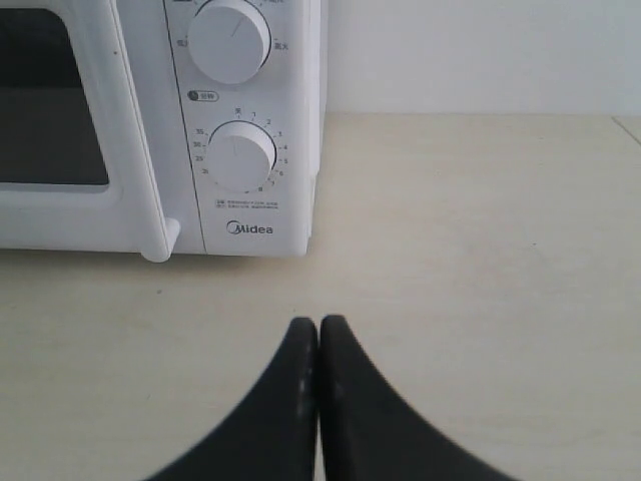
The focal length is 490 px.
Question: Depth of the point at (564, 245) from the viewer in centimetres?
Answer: 42.6 cm

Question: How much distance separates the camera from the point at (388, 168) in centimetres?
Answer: 54.0 cm

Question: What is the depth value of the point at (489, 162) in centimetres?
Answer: 54.9 cm

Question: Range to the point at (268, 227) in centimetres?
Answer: 36.8 cm

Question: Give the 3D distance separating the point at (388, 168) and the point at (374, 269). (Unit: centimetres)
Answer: 17.1 cm

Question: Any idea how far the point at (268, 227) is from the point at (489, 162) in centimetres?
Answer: 29.8 cm

